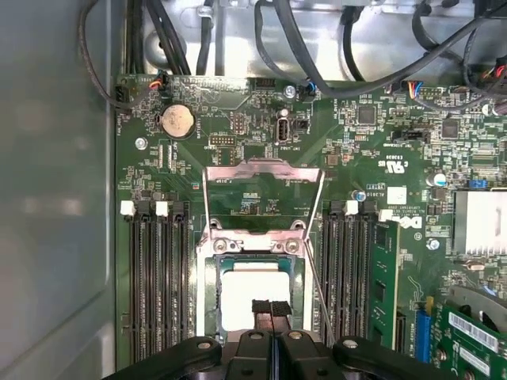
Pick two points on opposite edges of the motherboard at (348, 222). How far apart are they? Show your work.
Real size ≈ 25.0 cm
Endpoints: (117, 222), (501, 222)
Size in pixels = 501 - 117 = 384 px
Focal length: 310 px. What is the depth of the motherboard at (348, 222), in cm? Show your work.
Depth = focal length · real size / size in pixels = 310 · 25.0 / 384 = 20.2 cm
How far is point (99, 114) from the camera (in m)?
0.181
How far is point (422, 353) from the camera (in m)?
0.207
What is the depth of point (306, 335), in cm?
11.4
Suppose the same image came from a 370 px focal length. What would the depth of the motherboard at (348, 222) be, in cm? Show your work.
Depth = focal length · real size / size in pixels = 370 · 25.0 / 384 = 24.1 cm
